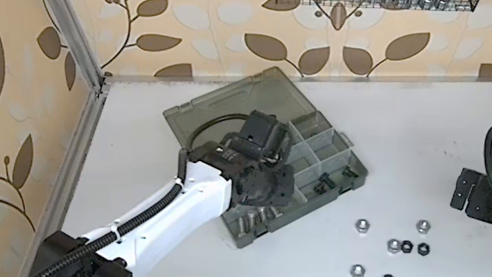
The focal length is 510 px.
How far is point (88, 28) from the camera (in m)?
1.158
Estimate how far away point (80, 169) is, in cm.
108.4
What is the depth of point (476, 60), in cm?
121.4
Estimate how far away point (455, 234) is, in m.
0.954
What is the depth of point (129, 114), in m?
1.177
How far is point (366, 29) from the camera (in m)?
1.150
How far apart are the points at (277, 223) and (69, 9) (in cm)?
65.2
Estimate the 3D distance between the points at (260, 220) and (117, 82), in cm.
54.0
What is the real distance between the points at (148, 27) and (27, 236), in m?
0.506
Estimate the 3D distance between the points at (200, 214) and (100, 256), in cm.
12.7
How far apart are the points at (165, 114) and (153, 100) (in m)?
0.064
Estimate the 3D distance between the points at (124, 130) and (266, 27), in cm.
40.9
